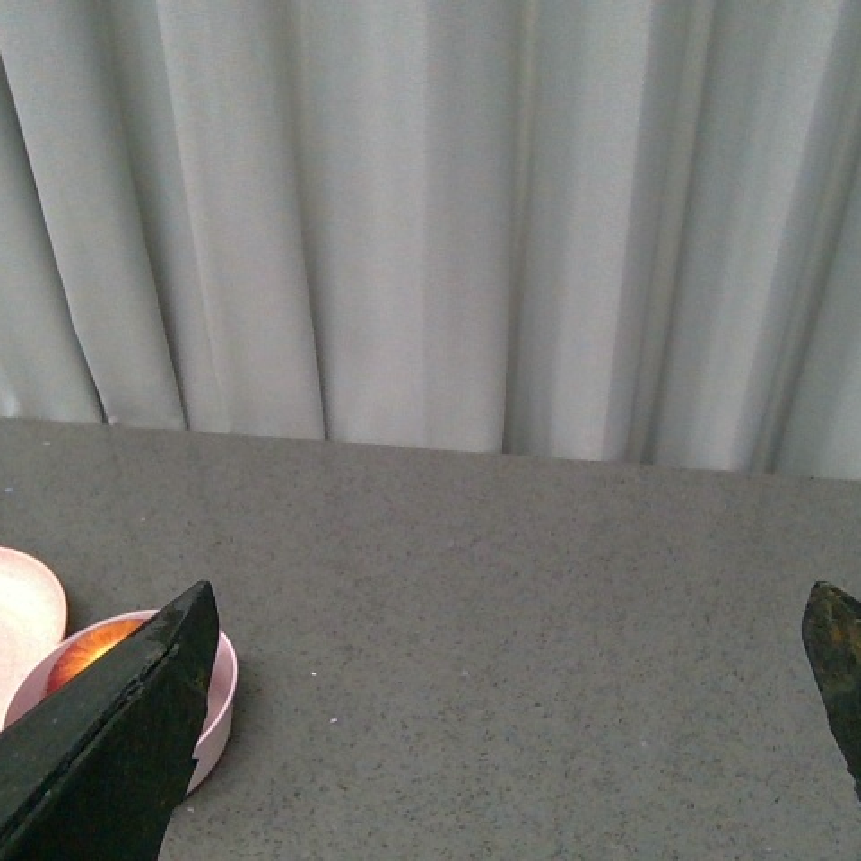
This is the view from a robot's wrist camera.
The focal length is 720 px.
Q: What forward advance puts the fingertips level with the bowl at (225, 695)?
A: Roughly 195 millimetres
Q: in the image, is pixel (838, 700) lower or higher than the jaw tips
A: Lower
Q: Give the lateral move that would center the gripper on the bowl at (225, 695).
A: Left by 127 millimetres
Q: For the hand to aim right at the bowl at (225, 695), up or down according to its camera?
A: Down
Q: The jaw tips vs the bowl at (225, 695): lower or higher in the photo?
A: Higher
